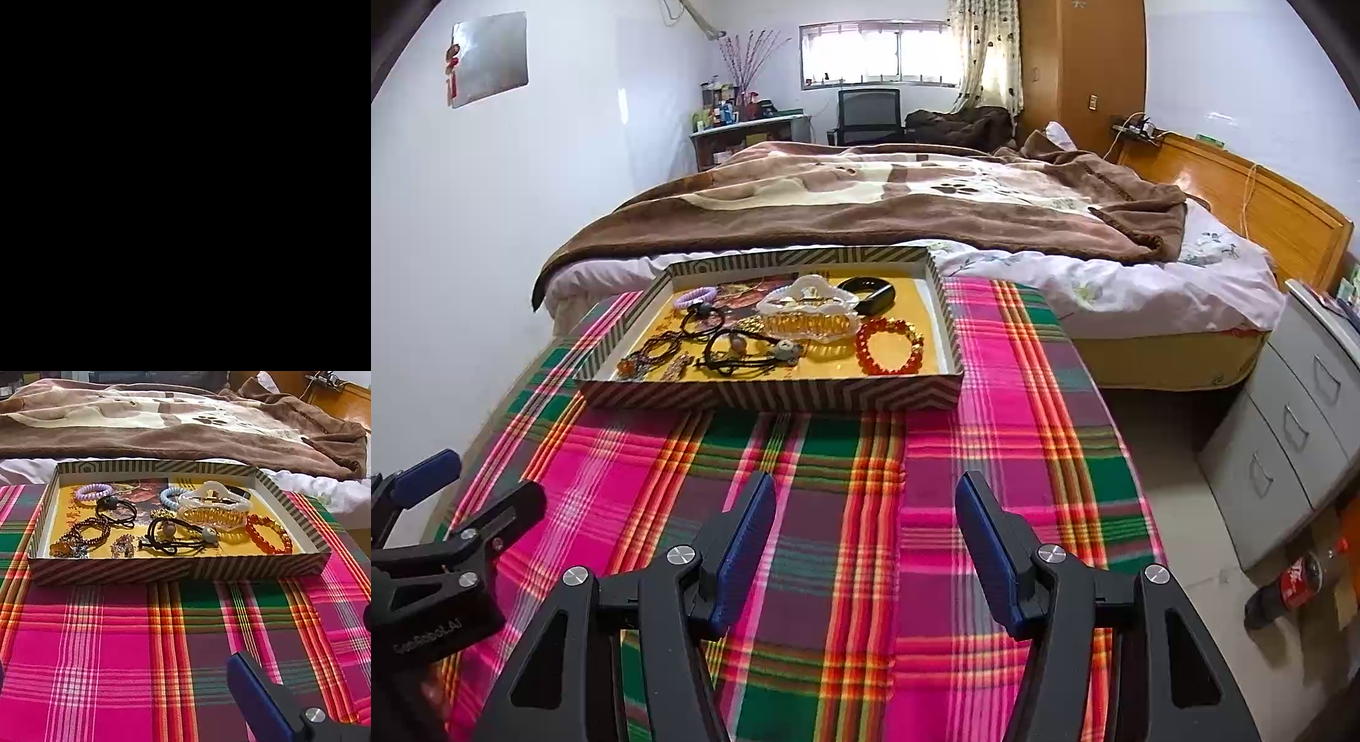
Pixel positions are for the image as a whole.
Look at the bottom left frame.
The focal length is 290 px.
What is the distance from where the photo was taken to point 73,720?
0.535 ft

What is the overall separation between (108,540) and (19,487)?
208 mm

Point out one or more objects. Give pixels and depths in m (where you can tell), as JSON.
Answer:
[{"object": "dark bead bracelet", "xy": [89, 531]}, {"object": "brown blanket", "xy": [144, 429], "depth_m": 0.837}, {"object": "striped shallow tray", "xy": [168, 569], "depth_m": 0.267}, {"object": "purple coil tie", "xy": [92, 491]}, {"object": "red bead bracelet", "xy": [270, 533]}, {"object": "plaid-covered table", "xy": [111, 690], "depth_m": 0.187}]

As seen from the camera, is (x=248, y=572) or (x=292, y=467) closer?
(x=248, y=572)

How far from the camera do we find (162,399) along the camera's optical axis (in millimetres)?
1389

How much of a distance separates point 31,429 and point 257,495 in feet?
2.18

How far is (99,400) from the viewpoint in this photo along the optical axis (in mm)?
1048

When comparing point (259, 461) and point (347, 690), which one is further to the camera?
point (259, 461)

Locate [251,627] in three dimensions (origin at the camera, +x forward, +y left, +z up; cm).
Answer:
(25.6, -6.1, -6.2)

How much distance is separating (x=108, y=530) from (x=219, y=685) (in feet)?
0.67

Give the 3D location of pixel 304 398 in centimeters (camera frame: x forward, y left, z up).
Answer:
(187.7, -97.2, 118.2)

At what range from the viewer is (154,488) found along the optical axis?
428mm

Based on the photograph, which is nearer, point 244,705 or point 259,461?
point 244,705

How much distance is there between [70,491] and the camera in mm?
391

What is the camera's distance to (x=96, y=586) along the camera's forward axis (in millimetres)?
263

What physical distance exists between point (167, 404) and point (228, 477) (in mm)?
897

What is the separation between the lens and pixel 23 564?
0.884 feet

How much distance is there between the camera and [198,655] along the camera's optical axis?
8.88 inches
